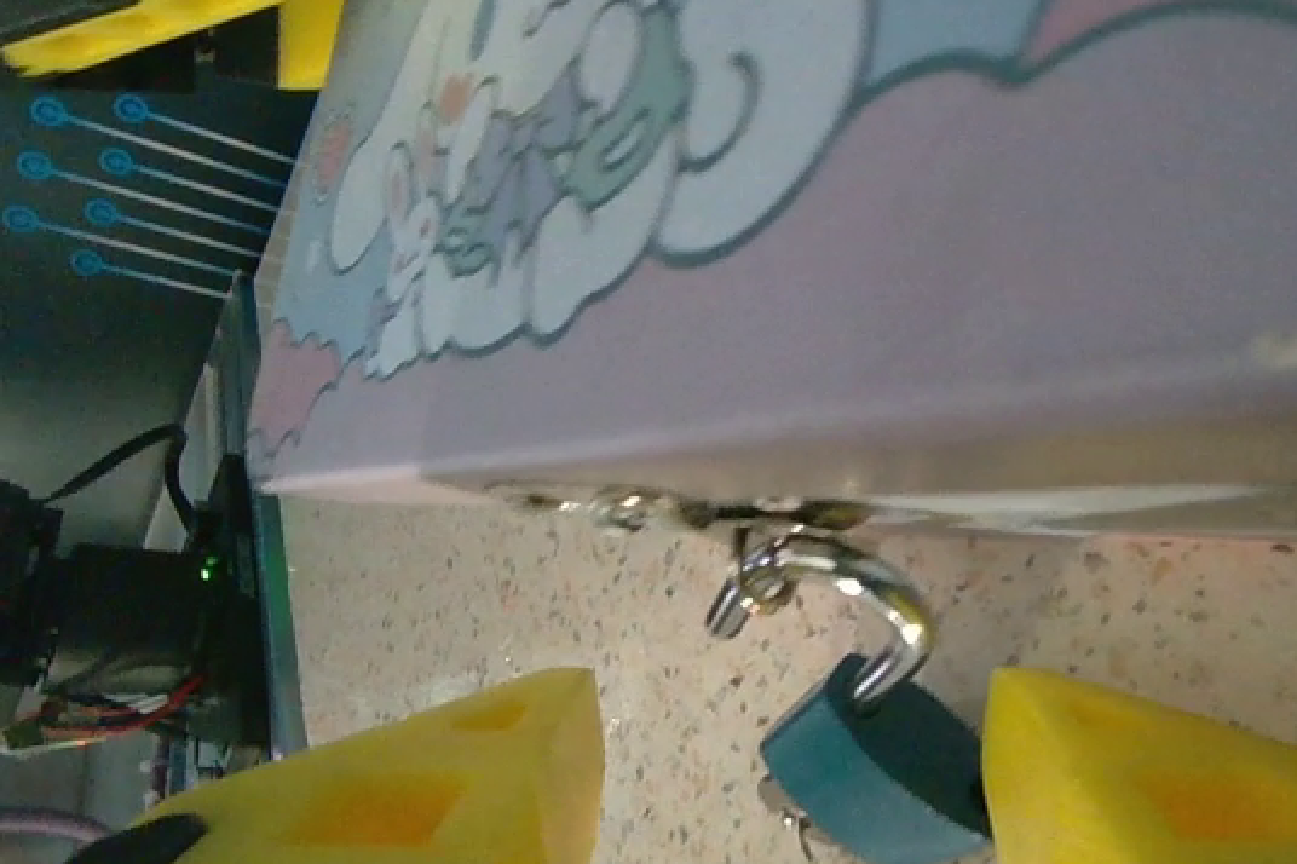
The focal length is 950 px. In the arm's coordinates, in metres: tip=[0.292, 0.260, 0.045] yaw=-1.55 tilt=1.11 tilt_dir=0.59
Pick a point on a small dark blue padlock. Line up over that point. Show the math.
Small dark blue padlock: pixel (884, 765)
Going straight down, the gripper lands at: (898, 718)
Error right in the picture ≈ -0.005 m
Error up in the picture ≈ -0.005 m
Picture right, in the arm's axes = (cos(yaw), sin(yaw)) = (cos(-1.55), sin(-1.55)) = (0.021, -1.000)
Picture up, in the arm's axes = (-sin(yaw), cos(yaw)) = (1.000, 0.021)
Move = error right · picture right + error up · picture up = -0.005 · (0.021, -1.000) + (-0.005) · (1.000, 0.021) = (-0.005, 0.005) m
Goal = tip + move = (0.292, 0.260) + (-0.005, 0.005) = (0.287, 0.265) m
Distance to move = √((-0.005)² + 0.005²) = 0.007 m
Lined up to begin with (within 0.02 m)? 0.007 < 0.02, so yes
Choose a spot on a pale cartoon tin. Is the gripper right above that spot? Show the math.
Pale cartoon tin: pixel (969, 134)
Going straight down, the gripper lands at: (898, 718)
Error right in the picture ≈ 0.054 m
Error up in the picture ≈ 0.020 m
Picture right, in the arm's axes = (cos(yaw), sin(yaw)) = (cos(-1.55), sin(-1.55)) = (0.021, -1.000)
Picture up, in the arm's axes = (-sin(yaw), cos(yaw)) = (1.000, 0.021)
Move = error right · picture right + error up · picture up = 0.054 · (0.021, -1.000) + 0.020 · (1.000, 0.021) = (0.021, -0.054) m
Goal = tip + move = (0.292, 0.260) + (0.021, -0.054) = (0.313, 0.206) m
Distance to move = √(0.021² + (-0.054)²) = 0.058 m
Lined up (within 0.02 m)? 0.058 ≥ 0.02, so no
